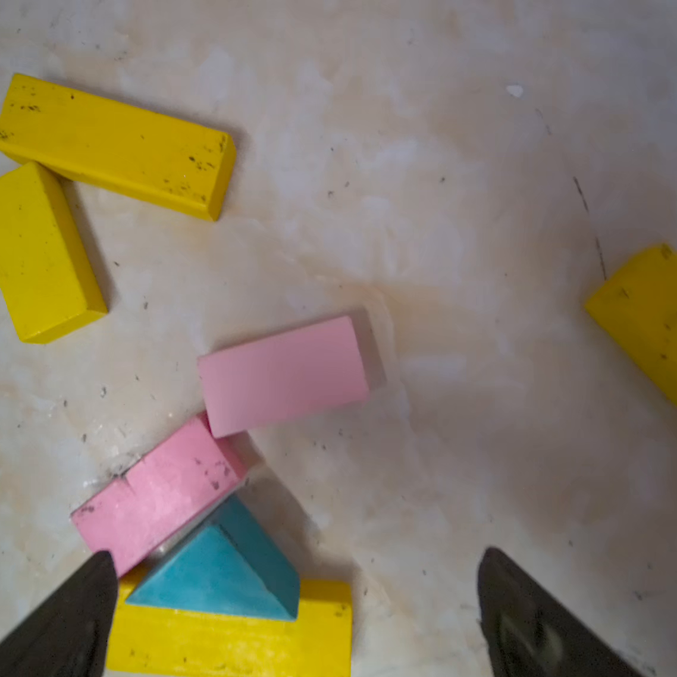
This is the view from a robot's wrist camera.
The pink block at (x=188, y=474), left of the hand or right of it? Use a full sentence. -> Relative to the gripper, the pink block at (x=188, y=474) is on the left.
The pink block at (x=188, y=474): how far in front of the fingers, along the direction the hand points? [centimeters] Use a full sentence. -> Counting only the direction the gripper points, the pink block at (x=188, y=474) is ahead of the jaw tips by 5.3cm.
